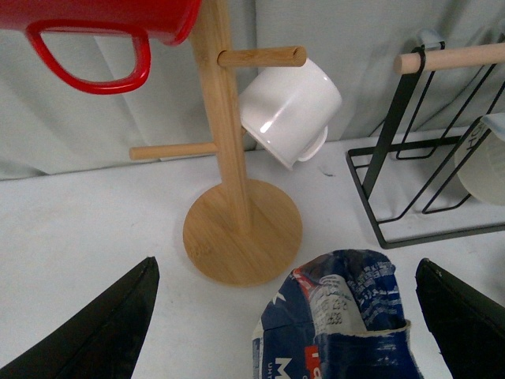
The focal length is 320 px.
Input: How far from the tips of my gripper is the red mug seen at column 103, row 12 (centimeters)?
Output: 10.7 centimeters from the fingertips.
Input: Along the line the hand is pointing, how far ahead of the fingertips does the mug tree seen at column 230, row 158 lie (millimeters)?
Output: Roughly 135 millimeters.
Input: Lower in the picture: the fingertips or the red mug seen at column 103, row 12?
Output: In the picture, the fingertips appear lower than the red mug seen at column 103, row 12.
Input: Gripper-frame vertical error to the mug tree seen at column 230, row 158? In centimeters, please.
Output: Go 2.3 centimeters down.
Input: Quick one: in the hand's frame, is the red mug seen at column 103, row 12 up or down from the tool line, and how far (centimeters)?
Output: Shift 7.0 centimeters up.
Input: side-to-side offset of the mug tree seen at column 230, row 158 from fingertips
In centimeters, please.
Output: Just about 2.5 centimeters to the left.
